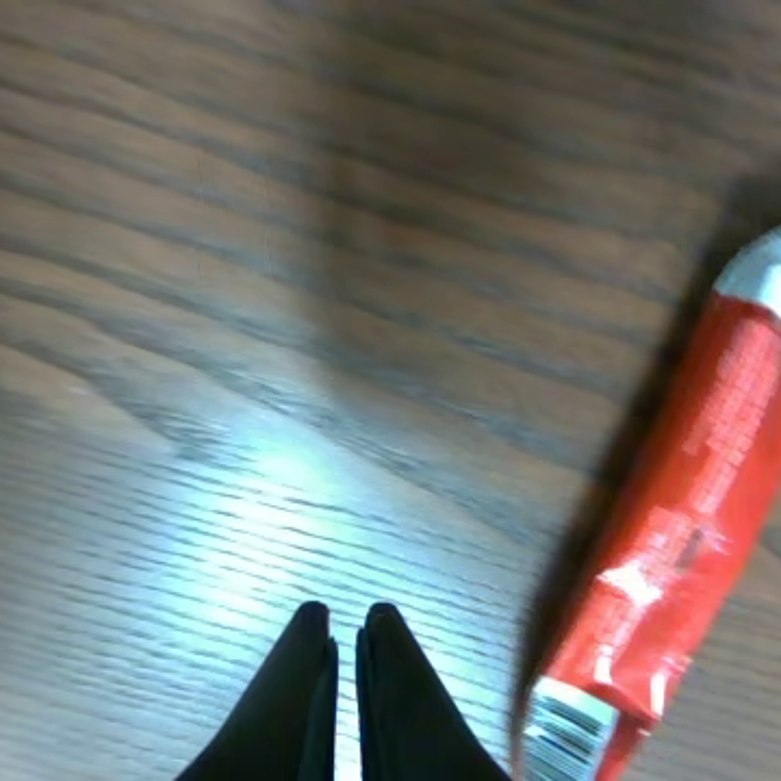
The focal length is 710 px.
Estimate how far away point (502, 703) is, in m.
0.168
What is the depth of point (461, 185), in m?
0.143
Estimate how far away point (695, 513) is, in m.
0.134
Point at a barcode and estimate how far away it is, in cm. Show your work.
Location: (567, 734)
Endpoints: (528, 727), (609, 742)
Apparent span = √((609 − 528)² + (742 − 727)²) = 82 px
Actual span ≈ 1.7 cm
Distance from the camera = focal length × actual span ÷ apparent span = 710 × 1.7 ÷ 82 = 14.7 cm
